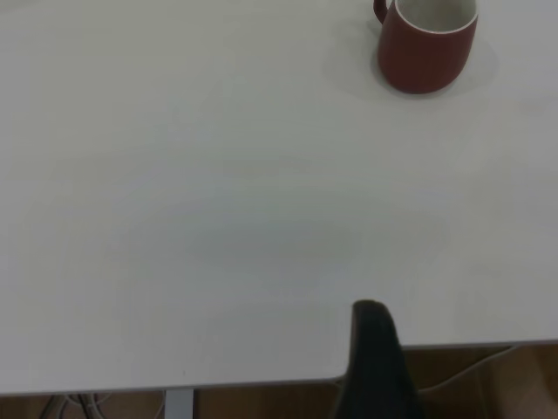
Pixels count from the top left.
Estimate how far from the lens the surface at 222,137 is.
Around 553 millimeters
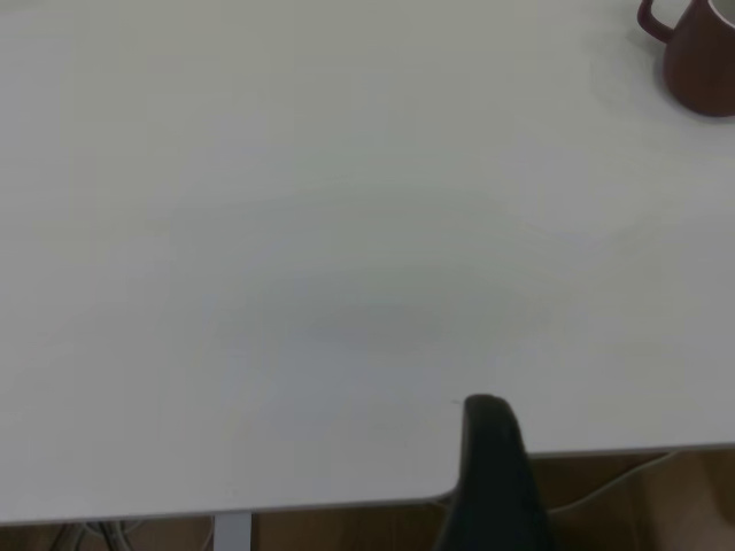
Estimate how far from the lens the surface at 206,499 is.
Around 454 millimeters
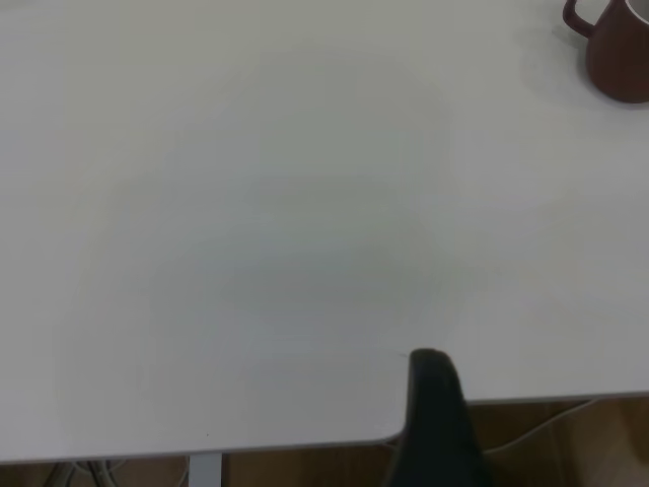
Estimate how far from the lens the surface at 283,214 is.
Around 529 millimeters
